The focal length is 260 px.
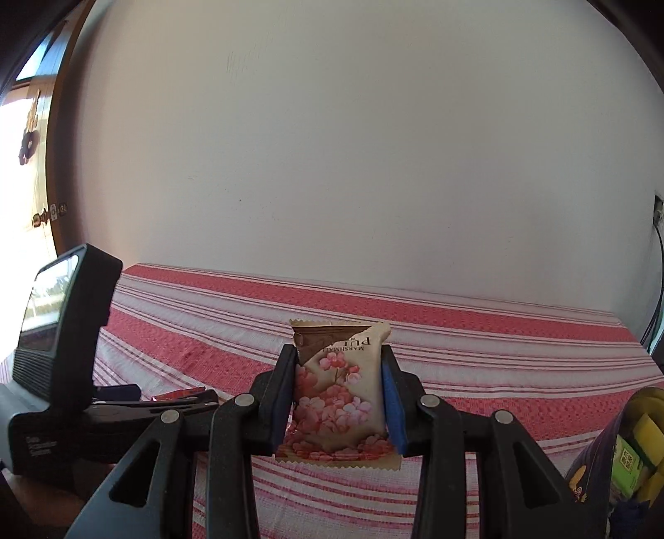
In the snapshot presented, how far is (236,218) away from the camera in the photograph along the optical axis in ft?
1.303

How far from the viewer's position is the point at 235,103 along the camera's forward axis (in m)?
0.309

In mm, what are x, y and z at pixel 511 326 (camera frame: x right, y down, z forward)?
(246, 57, 292)

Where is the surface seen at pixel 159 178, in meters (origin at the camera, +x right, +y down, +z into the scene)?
(-0.347, -0.213, 0.394)

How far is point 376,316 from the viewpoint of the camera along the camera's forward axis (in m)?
0.319

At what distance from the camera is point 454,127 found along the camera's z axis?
269mm

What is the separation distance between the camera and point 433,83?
0.246 metres

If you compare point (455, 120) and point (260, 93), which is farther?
point (260, 93)

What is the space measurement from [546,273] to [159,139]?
741mm

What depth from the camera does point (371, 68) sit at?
25.4cm

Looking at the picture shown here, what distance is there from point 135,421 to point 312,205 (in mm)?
339

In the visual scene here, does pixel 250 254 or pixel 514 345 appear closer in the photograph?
pixel 514 345

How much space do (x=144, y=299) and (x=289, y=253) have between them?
0.259 m

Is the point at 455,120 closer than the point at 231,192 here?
Yes

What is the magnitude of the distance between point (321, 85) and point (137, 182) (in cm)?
43.4

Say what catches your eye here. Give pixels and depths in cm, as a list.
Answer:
- striped table (498, 353): 24.4 cm
- floral snack packet (340, 394): 9.1 cm

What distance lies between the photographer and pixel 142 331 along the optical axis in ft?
0.869

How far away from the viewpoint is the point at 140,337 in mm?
253
